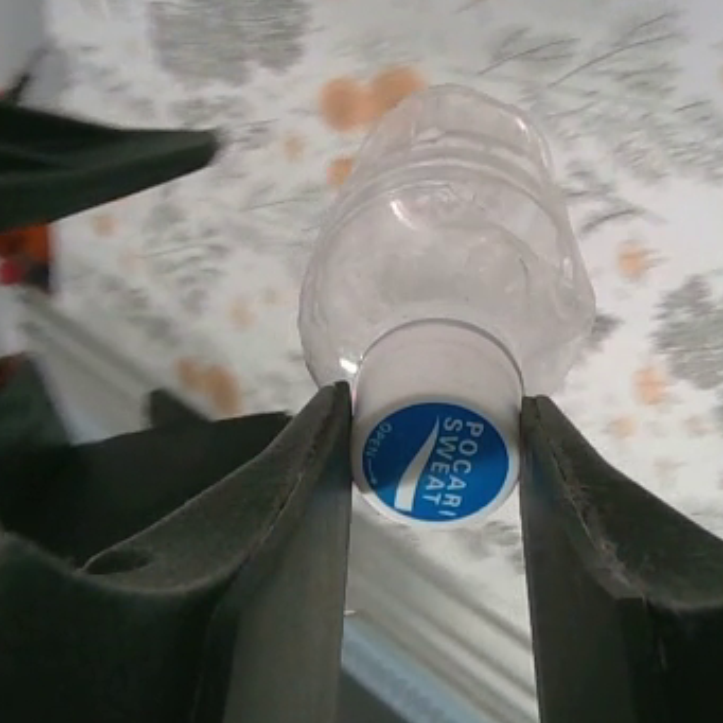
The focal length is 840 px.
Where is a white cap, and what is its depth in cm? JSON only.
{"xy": [437, 382], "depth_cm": 13.6}
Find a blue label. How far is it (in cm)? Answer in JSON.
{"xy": [433, 461], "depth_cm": 13.6}
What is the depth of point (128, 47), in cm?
58.6
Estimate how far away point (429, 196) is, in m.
0.18
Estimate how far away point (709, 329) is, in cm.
36.1
